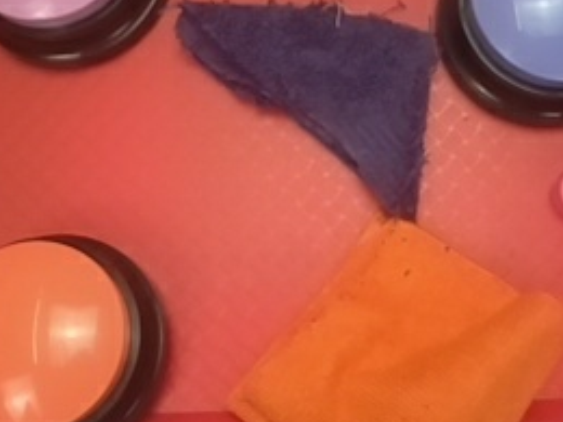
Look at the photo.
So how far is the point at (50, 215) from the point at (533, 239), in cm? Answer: My estimate is 19.7 cm.
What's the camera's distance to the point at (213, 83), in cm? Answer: The camera is 30.2 cm from the point at (213, 83).
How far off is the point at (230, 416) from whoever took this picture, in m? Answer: 0.279 m from the camera.
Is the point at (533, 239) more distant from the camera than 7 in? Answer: Yes
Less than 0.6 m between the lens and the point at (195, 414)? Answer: Yes
